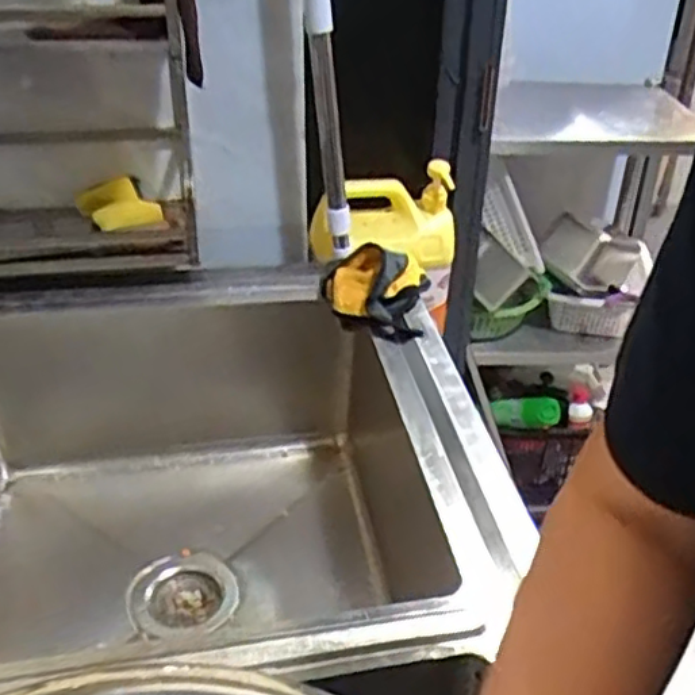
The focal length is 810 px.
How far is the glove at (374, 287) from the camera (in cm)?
90.4
